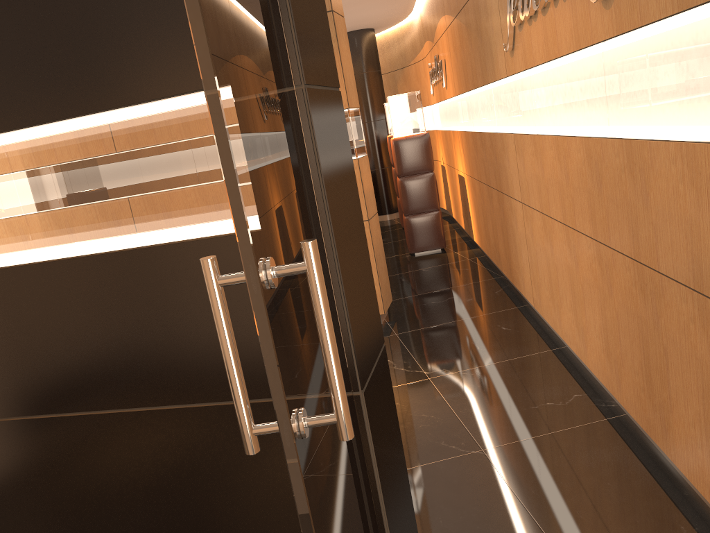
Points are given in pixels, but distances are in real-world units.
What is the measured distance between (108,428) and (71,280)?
51 centimetres

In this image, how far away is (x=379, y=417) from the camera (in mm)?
1965

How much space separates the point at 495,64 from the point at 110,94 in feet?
12.0

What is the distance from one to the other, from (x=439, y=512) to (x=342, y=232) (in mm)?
1533

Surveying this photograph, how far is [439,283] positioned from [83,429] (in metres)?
4.68

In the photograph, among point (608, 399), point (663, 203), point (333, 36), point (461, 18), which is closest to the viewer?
point (663, 203)

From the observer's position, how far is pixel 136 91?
1714 mm

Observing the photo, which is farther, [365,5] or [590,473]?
[365,5]

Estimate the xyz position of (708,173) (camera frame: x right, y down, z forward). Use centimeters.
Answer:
(110, -29, 192)

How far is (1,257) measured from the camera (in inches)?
76.9

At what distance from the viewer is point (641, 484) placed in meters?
2.64

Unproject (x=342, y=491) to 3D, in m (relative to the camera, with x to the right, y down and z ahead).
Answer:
(-0.03, 0.47, 1.28)

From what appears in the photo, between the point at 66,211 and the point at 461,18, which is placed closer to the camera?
the point at 66,211

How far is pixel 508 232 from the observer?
17.5 ft

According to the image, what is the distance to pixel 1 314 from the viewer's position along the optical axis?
2.00 meters

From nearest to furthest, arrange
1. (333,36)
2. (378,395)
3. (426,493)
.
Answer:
(378,395) → (426,493) → (333,36)

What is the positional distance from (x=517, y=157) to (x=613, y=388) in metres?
1.95

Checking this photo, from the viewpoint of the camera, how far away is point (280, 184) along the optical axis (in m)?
1.13

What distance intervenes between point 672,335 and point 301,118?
5.55ft

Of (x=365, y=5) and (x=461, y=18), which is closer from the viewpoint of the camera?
(x=461, y=18)

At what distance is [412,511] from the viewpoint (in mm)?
2295

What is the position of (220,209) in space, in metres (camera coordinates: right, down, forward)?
(-0.38, -0.16, 1.75)

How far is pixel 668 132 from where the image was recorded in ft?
7.05
